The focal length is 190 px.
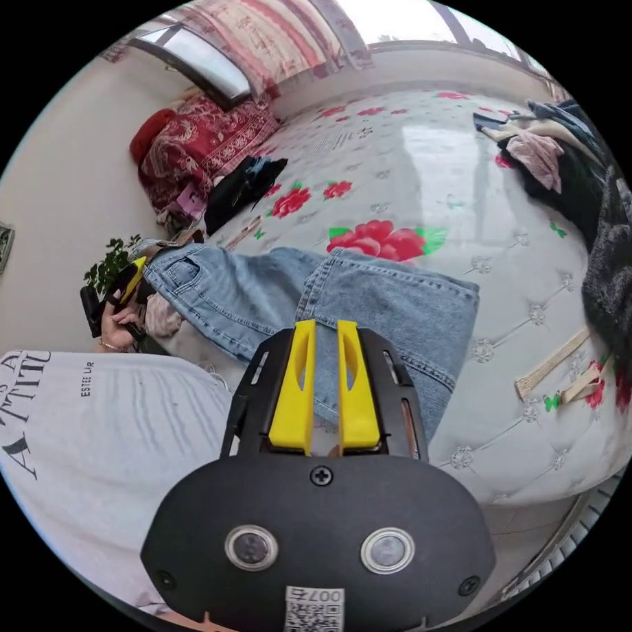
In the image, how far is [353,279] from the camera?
0.289 metres

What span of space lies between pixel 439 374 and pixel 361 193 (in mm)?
431

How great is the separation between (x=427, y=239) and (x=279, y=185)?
59.7 cm

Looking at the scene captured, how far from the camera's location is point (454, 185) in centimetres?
30.3

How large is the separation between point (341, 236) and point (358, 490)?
1.356 feet

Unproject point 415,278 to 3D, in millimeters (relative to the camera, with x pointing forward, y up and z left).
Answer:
(241, 53, -135)

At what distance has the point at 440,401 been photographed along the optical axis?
172mm

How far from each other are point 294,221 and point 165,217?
4.228 feet

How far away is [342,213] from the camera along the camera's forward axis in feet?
1.369

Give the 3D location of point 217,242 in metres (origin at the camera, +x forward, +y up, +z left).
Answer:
(0.701, 0.304, 0.398)

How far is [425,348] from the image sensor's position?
201mm

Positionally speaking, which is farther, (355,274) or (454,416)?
(355,274)

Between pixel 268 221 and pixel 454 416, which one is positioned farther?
pixel 268 221

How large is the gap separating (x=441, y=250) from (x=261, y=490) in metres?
0.365

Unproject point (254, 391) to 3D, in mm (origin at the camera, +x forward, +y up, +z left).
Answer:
(73, -31, 25)

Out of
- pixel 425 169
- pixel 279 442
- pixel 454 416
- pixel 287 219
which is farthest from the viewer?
pixel 287 219

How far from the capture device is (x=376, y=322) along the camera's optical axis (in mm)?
245

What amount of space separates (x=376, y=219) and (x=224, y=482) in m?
0.436

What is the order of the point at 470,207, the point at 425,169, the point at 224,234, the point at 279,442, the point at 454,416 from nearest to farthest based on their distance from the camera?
the point at 279,442, the point at 454,416, the point at 470,207, the point at 425,169, the point at 224,234

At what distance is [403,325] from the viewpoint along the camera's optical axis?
0.224 meters

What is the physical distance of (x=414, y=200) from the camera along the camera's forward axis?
1.109 feet

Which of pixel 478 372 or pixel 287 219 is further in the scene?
pixel 287 219

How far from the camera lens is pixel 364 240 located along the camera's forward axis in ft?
1.171
